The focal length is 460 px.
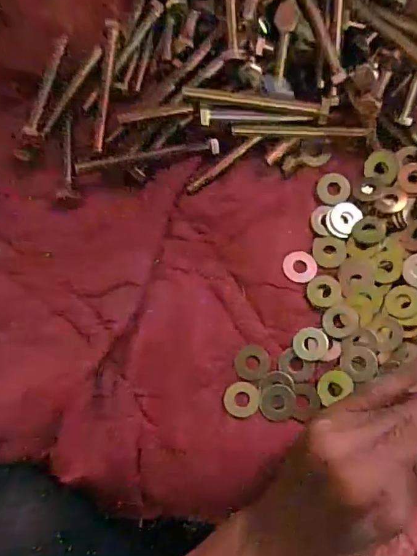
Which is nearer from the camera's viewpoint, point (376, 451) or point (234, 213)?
point (376, 451)

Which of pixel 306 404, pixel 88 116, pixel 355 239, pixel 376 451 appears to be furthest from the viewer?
pixel 88 116

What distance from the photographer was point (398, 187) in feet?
1.13

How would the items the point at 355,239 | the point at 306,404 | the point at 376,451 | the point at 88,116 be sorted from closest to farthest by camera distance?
1. the point at 376,451
2. the point at 306,404
3. the point at 355,239
4. the point at 88,116

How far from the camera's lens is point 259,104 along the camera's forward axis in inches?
14.17

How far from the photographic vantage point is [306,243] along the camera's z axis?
345 mm

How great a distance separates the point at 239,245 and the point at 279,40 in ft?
0.49

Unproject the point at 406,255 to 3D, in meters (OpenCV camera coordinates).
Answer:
(0.141, -0.015, 0.322)

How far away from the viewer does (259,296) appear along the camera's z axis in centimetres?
33.2

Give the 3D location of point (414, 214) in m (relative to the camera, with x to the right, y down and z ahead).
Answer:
(0.151, -0.046, 0.336)

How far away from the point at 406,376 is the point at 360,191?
15.2 cm

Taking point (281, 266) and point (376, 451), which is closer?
point (376, 451)

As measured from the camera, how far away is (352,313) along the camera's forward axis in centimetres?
31.6

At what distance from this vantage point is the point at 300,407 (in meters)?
0.30

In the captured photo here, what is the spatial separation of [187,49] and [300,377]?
0.26m

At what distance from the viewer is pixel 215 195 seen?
1.204 feet

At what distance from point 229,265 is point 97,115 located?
6.06 inches

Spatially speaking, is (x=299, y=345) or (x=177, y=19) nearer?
(x=299, y=345)

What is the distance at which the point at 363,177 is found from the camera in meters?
0.35

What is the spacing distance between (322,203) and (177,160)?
11.4cm

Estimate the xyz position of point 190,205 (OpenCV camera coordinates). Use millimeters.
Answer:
(-12, -51, 366)

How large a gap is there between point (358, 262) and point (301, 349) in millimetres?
77

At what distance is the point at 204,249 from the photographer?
13.83 inches
